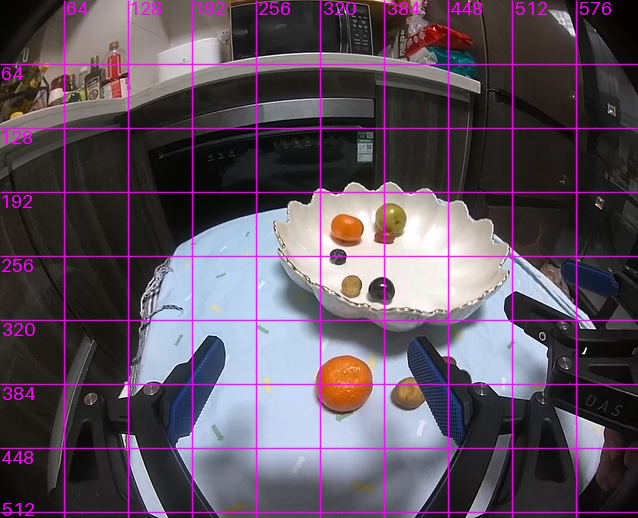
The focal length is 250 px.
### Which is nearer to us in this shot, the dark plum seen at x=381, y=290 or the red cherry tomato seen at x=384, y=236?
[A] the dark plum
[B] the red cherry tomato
A

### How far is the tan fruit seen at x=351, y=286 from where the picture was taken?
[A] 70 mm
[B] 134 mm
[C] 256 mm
C

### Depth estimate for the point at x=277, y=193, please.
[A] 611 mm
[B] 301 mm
A

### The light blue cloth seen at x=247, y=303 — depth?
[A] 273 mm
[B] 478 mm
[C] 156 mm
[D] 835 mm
A

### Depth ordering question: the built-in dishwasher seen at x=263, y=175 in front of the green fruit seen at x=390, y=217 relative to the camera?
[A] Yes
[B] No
B

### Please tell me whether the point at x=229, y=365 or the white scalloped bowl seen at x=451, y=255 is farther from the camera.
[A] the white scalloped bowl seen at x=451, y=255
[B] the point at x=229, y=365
A

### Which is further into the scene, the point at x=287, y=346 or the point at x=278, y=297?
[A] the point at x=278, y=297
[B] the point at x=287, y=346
A

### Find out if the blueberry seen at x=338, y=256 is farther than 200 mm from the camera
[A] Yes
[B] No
A

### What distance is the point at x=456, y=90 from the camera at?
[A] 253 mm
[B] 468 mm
B

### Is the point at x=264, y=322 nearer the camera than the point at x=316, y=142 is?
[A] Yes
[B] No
A

